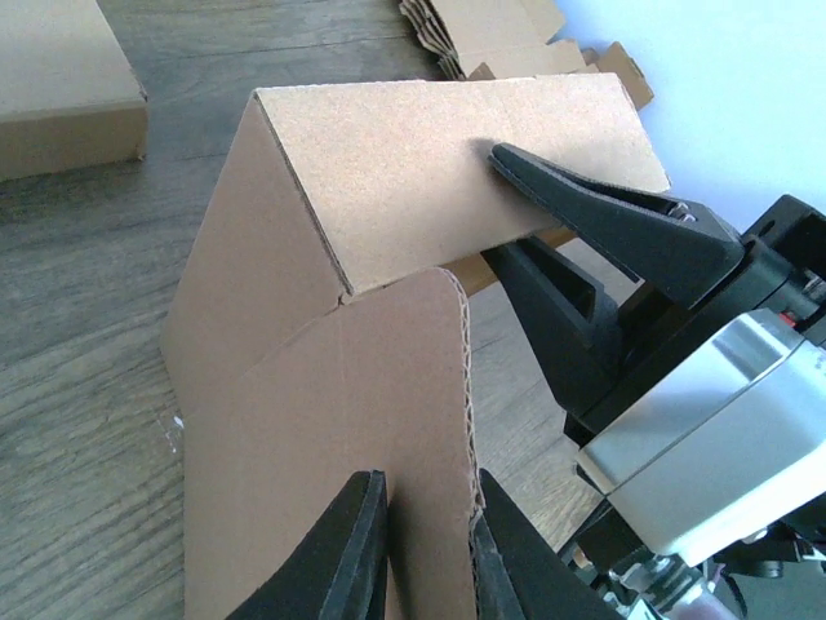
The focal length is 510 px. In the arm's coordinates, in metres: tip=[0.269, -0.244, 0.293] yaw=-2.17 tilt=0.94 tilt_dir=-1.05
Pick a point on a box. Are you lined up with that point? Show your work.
Box: at (314, 342)
Where the gripper would land if it went straight down: (421, 498)
Error right in the picture ≈ -0.010 m
Error up in the picture ≈ 0.041 m
Picture right, in the arm's axes = (cos(yaw), sin(yaw)) = (cos(-2.17), sin(-2.17)) = (-0.564, -0.826)
Picture up, in the arm's axes = (-sin(yaw), cos(yaw)) = (0.826, -0.564)
Move = error right × picture right + error up × picture up = -0.010 × (-0.564, -0.826) + 0.041 × (0.826, -0.564) = (0.040, -0.015) m
Target = tip + move = (0.269, -0.244) + (0.040, -0.015) = (0.309, -0.259) m
Distance to move = √(0.040² + (-0.015)²) = 0.043 m
Lined up (within 0.02 m)? 0.043 ≥ 0.02, so no
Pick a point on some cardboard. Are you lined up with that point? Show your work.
Cardboard: at (72, 100)
Where the gripper would land if it went straight down: (421, 498)
Error right in the picture ≈ -0.113 m
Error up in the picture ≈ 0.228 m
Picture right, in the arm's axes = (cos(yaw), sin(yaw)) = (cos(-2.17), sin(-2.17)) = (-0.564, -0.826)
Picture up, in the arm's axes = (-sin(yaw), cos(yaw)) = (0.826, -0.564)
Move = error right × picture right + error up × picture up = -0.113 × (-0.564, -0.826) + 0.228 × (0.826, -0.564) = (0.252, -0.035) m
Target = tip + move = (0.269, -0.244) + (0.252, -0.035) = (0.521, -0.279) m
Distance to move = √(0.252² + (-0.035)²) = 0.254 m
Lined up (within 0.02 m)? 0.254 ≥ 0.02, so no
